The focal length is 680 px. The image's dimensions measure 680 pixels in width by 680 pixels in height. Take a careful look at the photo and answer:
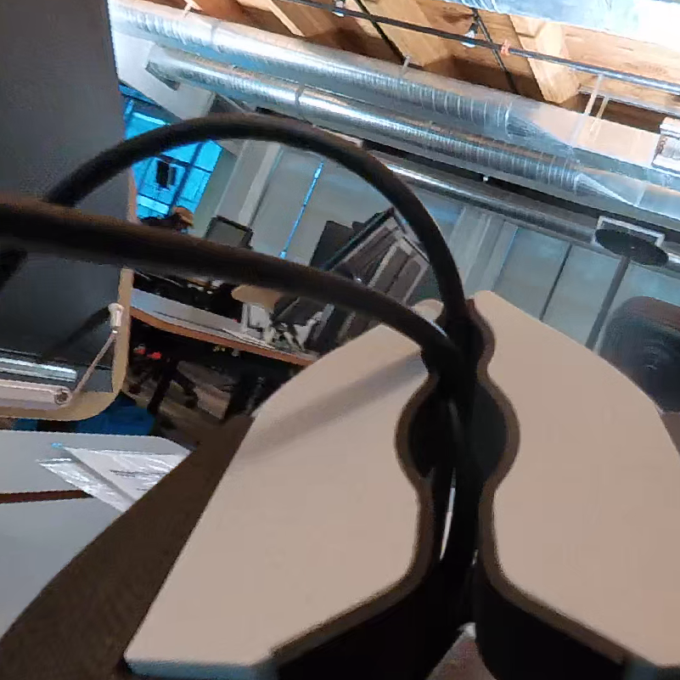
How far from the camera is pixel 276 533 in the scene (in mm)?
80

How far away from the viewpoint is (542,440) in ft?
0.284

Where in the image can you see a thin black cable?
(6, 223)

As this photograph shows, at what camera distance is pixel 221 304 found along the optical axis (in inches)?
166.20

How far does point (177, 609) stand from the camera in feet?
0.240

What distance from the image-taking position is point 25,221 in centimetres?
7.5

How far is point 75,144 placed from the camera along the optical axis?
1.896 feet

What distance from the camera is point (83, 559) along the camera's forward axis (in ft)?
0.265
